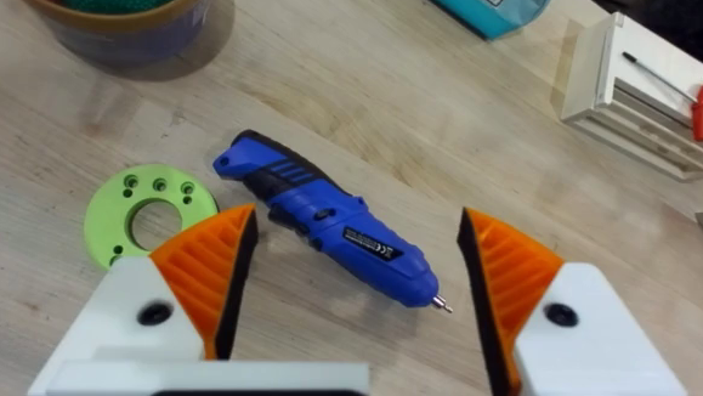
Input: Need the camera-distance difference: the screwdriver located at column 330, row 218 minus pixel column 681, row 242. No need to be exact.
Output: Approximately -160 mm.
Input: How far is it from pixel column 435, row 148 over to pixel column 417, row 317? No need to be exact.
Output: Approximately 157 mm.
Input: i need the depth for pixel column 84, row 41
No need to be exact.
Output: Approximately 302 mm.
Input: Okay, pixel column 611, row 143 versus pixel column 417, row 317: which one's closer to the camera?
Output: Pixel column 417, row 317.
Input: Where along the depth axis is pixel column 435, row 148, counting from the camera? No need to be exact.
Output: Approximately 423 mm.
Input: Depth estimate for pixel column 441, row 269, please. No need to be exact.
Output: Approximately 405 mm.
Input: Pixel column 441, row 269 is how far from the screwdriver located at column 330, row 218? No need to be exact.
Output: Approximately 129 mm.
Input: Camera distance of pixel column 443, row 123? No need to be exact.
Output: Approximately 431 mm.
